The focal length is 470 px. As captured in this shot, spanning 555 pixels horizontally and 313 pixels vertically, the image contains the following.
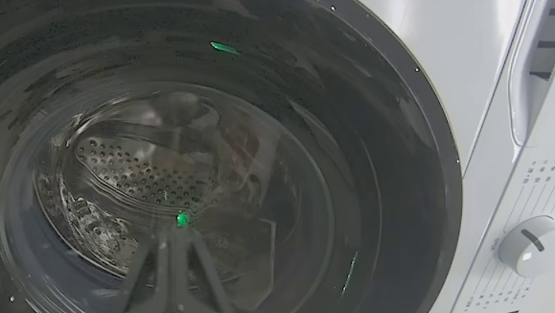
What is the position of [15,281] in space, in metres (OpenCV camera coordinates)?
(-0.255, 0.121, 0.414)

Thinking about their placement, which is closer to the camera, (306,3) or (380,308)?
(306,3)

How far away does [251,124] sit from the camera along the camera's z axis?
0.39 metres

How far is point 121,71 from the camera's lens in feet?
1.08

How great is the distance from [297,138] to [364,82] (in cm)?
6.3

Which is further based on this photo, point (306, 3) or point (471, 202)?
point (471, 202)

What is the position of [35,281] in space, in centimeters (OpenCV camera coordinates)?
(-24.1, 12.5, 43.0)

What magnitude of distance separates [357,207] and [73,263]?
291mm

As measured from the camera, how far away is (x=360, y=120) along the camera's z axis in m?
0.36

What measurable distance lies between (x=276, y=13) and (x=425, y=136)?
0.465ft

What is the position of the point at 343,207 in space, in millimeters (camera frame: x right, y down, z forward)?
(53, 42, 401)

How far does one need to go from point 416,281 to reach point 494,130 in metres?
0.14

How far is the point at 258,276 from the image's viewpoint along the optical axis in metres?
0.48

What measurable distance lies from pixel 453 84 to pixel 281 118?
0.14 metres

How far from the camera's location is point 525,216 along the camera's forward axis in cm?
48.5

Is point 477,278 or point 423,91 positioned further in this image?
point 477,278

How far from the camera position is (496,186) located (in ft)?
1.50

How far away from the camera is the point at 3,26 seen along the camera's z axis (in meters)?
0.30

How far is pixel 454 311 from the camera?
1.761 ft

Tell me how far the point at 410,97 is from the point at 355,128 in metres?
0.04

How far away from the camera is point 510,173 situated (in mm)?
454
